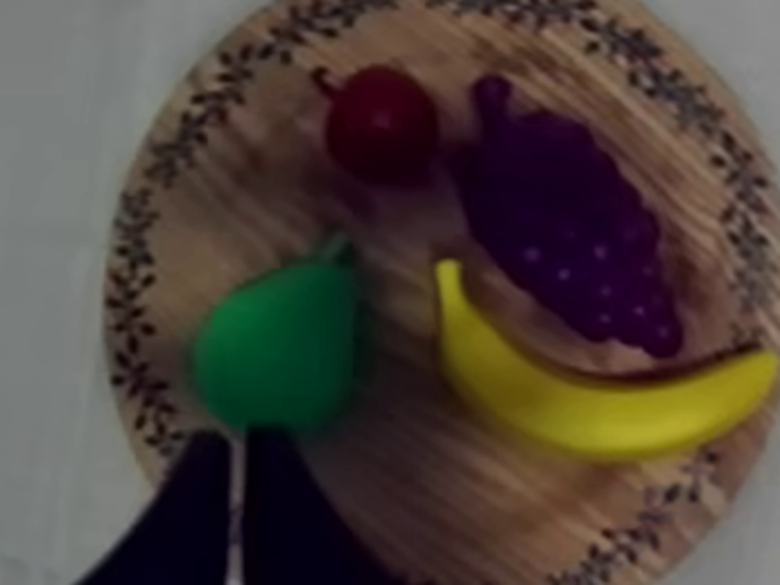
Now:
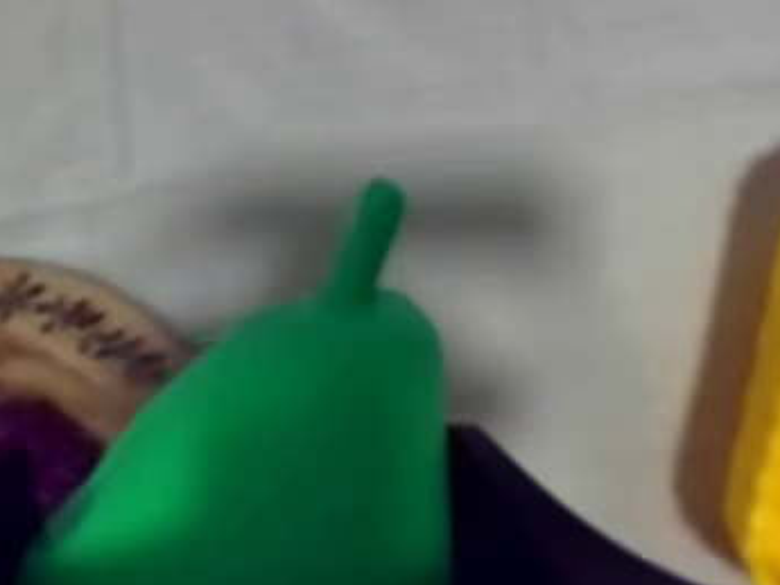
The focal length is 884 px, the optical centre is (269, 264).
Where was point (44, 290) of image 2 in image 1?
[594, 6]
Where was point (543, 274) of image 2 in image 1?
out of view
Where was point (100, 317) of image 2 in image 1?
[657, 53]
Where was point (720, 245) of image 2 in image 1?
out of view
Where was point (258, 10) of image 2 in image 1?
out of view
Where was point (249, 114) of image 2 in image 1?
out of view
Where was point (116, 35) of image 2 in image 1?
out of view
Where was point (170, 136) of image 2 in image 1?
out of view
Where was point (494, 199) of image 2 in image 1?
out of view
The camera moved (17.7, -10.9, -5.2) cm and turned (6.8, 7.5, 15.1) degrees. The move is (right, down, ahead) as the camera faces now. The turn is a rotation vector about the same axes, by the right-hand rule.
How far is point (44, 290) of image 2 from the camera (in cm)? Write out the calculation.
Same point in image 1: (594, 6)
Lens distortion: too large to triangulate
Depth by eye ≈ 42.8 cm
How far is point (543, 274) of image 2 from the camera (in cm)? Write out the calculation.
Same point in image 1: out of view, so can't triangulate
Depth by eye ≈ 39.8 cm
